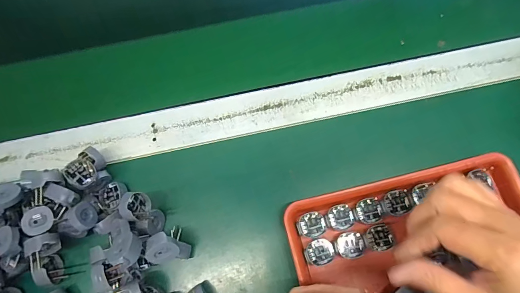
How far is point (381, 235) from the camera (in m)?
0.309
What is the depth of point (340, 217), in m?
0.317
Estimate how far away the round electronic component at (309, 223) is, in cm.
31.6
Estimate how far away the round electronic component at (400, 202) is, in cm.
32.0
